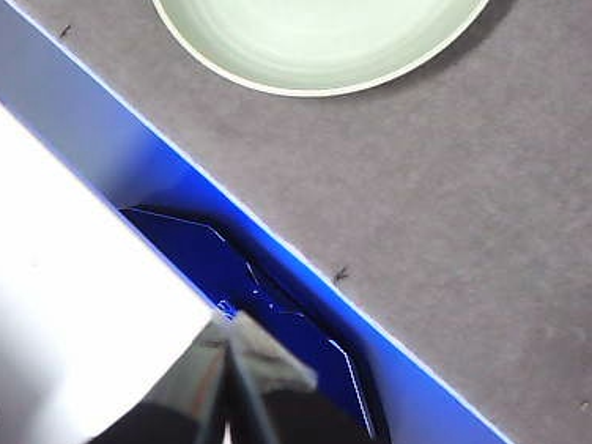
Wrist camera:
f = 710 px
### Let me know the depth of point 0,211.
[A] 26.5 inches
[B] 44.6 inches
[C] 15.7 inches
C

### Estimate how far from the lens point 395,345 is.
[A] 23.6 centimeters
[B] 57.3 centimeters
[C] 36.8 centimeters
C

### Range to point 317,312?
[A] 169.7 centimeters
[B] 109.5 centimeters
B

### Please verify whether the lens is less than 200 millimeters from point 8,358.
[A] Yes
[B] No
B

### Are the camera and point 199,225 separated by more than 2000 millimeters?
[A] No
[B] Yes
A

